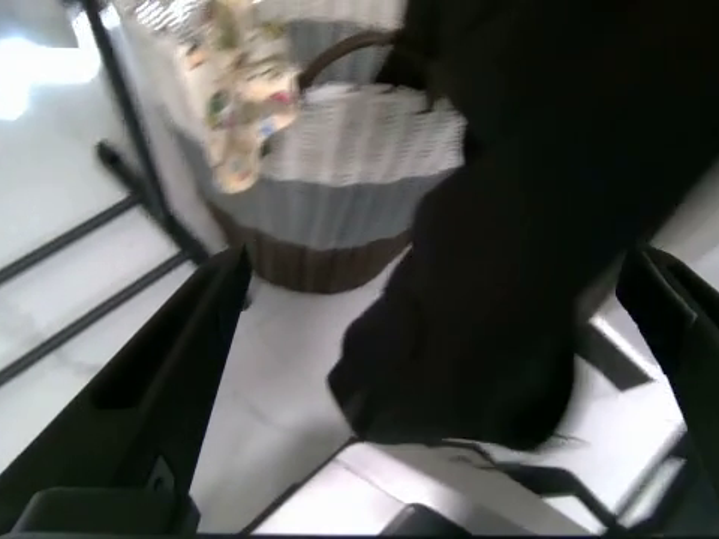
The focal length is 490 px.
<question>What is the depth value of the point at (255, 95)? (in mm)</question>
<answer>~408 millimetres.</answer>
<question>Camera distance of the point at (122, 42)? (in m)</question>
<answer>~0.547 metres.</answer>
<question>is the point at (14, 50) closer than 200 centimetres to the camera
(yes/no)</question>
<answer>Yes.</answer>
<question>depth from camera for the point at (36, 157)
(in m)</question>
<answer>~0.901 metres.</answer>
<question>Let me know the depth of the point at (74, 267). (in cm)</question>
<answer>~82.0 centimetres.</answer>
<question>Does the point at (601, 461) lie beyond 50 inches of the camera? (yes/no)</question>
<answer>No.</answer>
